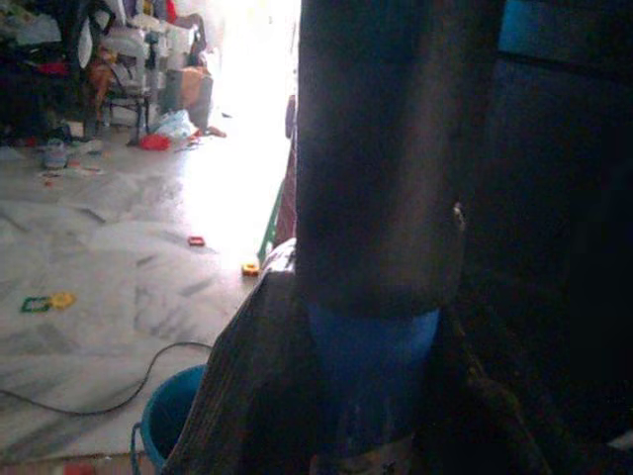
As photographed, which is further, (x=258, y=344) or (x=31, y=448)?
(x=31, y=448)

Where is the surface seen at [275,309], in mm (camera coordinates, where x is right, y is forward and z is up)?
(-7, 66, -12)

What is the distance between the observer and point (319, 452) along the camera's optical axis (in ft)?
0.226

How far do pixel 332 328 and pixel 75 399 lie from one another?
1.193m

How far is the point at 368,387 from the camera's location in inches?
2.50

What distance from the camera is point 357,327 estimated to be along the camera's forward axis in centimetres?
6.0

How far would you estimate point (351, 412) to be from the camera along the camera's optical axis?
6.5 centimetres

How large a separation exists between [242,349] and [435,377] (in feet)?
0.105

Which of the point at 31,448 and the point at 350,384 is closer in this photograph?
the point at 350,384

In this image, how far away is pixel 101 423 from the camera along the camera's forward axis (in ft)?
3.172

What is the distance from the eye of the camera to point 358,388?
0.064m

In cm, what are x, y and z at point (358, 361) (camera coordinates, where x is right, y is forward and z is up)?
(0.6, 6.2, -2.0)

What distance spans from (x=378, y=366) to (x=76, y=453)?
3.614 ft

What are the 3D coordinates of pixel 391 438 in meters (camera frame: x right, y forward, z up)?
(0.013, 0.068, -0.035)

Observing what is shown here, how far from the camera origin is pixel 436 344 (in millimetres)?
66

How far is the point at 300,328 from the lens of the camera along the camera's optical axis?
63mm

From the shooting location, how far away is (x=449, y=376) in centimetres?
6.4

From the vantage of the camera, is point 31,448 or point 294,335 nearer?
point 294,335
